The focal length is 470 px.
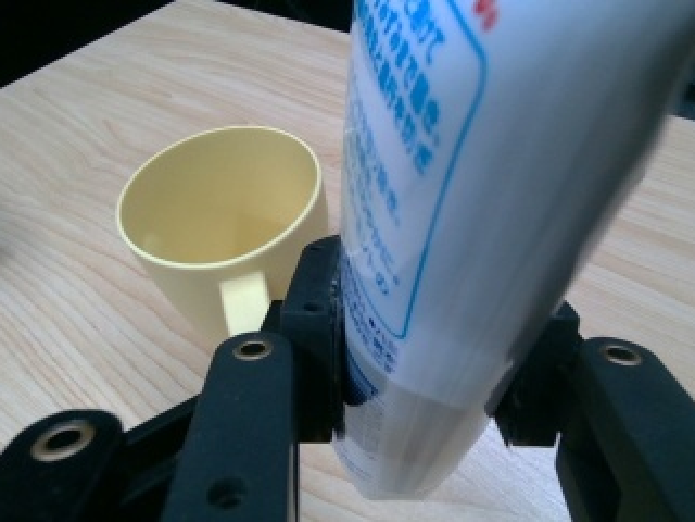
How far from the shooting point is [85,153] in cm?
40.6

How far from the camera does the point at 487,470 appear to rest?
0.209m

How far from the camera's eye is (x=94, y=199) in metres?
0.365

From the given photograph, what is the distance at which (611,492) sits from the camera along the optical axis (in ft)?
0.208

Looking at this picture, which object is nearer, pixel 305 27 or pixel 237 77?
pixel 237 77

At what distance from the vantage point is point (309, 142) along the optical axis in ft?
1.254

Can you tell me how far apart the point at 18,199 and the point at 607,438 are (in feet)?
1.422

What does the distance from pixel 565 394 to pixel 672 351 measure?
0.684 feet

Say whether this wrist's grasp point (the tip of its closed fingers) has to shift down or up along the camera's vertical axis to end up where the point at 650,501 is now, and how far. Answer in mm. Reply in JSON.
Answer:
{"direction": "down", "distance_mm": 19}

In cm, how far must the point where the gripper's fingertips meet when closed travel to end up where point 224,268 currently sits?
8.4

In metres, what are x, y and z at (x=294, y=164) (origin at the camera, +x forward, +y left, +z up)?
(0.225, 0.025, 0.046)

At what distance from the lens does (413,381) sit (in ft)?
0.224

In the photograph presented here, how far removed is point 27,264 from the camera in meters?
0.328

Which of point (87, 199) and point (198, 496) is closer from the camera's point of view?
point (198, 496)

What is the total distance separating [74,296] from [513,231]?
0.319 metres

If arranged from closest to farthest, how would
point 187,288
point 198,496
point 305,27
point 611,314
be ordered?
point 198,496, point 187,288, point 611,314, point 305,27

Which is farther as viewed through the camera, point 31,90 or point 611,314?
point 31,90

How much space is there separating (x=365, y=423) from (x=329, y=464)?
0.154 m

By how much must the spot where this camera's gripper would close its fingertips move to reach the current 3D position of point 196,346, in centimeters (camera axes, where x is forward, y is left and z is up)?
(15.8, 9.9, -4.2)

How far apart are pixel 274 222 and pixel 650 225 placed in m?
0.234

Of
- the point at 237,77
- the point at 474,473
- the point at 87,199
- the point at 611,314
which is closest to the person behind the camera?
the point at 474,473

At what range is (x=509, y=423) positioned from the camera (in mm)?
81

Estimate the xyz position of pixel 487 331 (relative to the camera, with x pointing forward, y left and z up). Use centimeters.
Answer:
(5.9, -1.8, -0.9)

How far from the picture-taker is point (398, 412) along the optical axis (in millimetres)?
74

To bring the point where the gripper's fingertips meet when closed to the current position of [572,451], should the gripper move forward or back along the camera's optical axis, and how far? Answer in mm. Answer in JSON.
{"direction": "back", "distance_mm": 39}

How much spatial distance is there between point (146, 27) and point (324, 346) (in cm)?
60.4

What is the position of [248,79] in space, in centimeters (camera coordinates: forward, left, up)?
(45.6, 9.4, 17.4)
